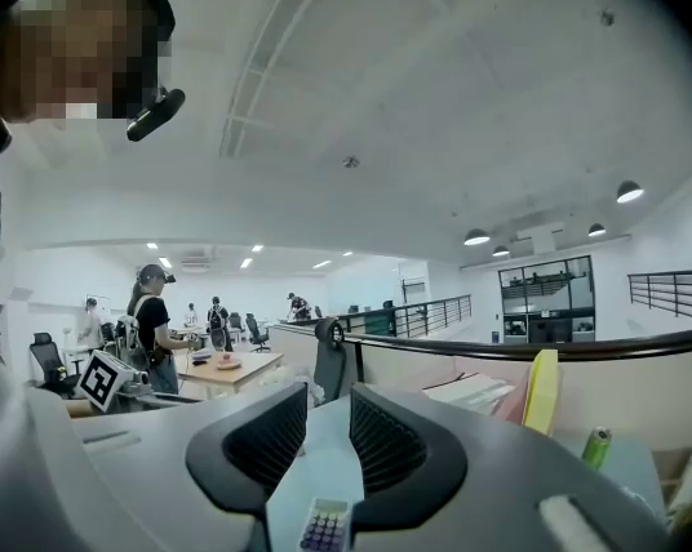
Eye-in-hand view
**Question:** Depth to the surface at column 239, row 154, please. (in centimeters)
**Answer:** The camera is separated from the surface at column 239, row 154 by 238.0 centimeters.

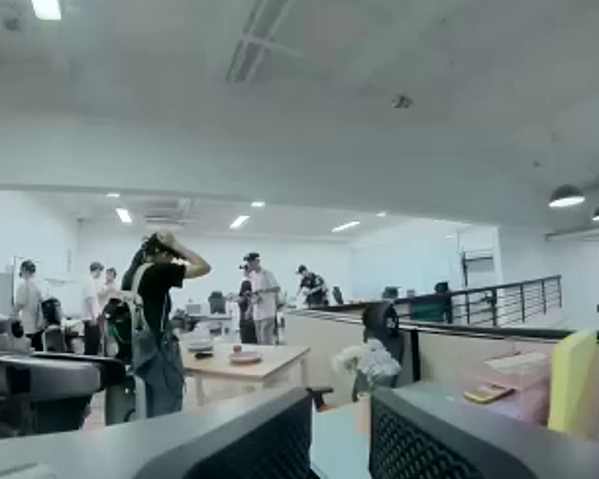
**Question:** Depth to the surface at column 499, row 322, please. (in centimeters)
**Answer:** The camera is separated from the surface at column 499, row 322 by 484.1 centimeters.

